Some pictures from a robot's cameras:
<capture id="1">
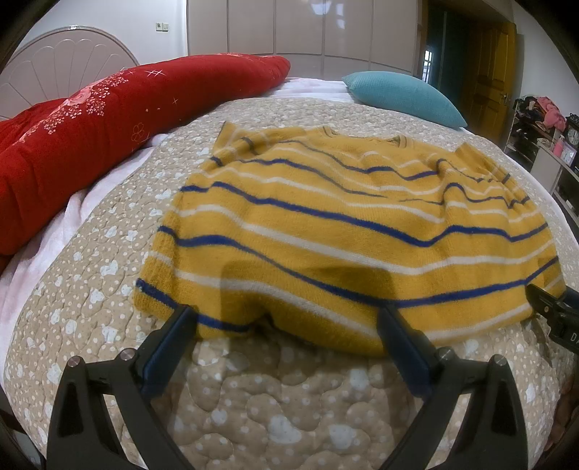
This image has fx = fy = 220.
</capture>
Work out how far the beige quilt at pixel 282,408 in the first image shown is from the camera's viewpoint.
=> 7.7 cm
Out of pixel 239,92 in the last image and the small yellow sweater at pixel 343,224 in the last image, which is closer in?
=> The small yellow sweater at pixel 343,224 in the last image
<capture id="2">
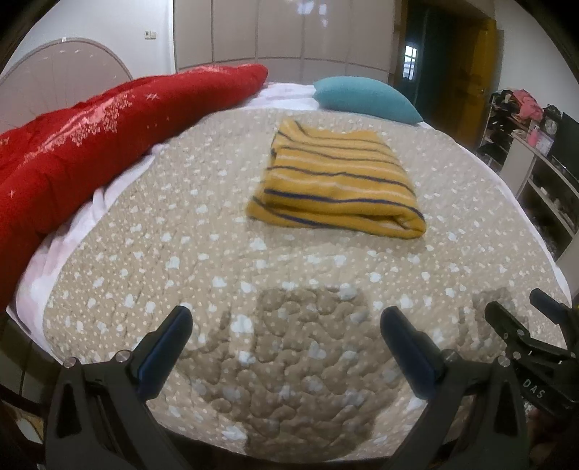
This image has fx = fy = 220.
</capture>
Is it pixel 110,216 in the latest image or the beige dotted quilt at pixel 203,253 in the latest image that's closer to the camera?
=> The beige dotted quilt at pixel 203,253 in the latest image
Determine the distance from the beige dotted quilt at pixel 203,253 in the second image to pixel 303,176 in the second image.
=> 13.5 cm
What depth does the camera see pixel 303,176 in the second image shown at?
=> 23.8 cm
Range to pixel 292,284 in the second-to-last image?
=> 10.1 cm
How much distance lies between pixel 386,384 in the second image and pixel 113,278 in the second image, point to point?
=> 27.2 cm
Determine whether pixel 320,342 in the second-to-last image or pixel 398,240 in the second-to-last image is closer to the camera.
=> Pixel 320,342 in the second-to-last image
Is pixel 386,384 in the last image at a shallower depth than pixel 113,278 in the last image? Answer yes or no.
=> Yes
